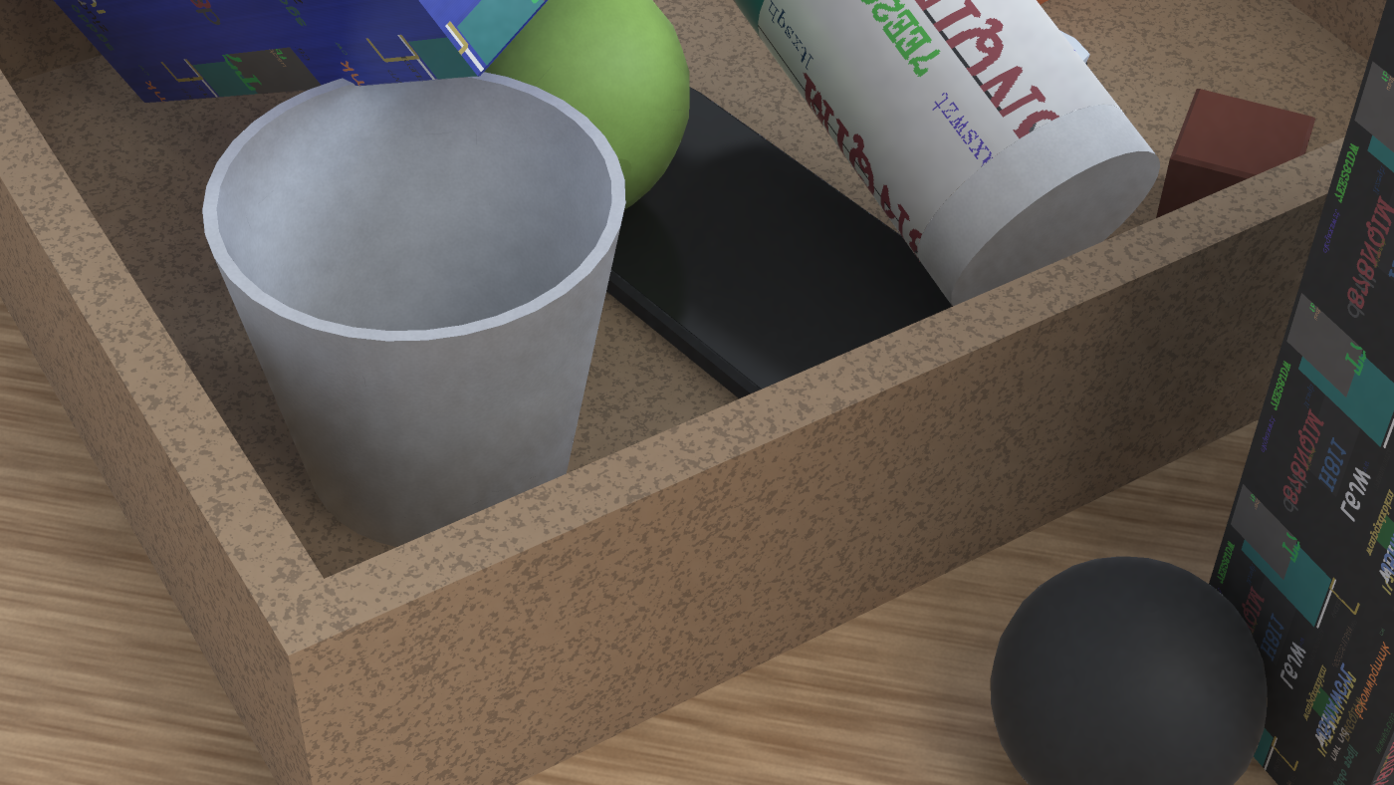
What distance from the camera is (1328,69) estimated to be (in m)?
0.64

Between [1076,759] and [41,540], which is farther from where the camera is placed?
[41,540]

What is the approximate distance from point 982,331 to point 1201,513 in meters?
0.10

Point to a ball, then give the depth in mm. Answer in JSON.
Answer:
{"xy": [1128, 679], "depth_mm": 420}

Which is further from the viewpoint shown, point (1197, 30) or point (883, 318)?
point (1197, 30)

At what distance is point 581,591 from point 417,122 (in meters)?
0.13

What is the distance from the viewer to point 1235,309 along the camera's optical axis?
1.641 ft

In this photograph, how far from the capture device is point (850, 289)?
1.827 feet

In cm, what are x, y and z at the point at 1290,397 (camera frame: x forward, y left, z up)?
(41.3, -11.5, -0.1)

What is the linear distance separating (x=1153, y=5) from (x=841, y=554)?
26.8 cm

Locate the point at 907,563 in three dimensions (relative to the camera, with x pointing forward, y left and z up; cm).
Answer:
(49.2, -4.9, -3.9)

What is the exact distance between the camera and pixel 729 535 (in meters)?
0.45

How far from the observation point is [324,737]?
0.41 meters

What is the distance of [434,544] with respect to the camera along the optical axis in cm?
41.0

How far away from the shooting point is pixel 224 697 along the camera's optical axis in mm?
475

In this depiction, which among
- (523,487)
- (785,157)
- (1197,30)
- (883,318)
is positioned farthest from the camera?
(1197,30)

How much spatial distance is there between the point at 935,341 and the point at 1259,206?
0.09 meters

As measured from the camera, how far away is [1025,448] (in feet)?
1.60
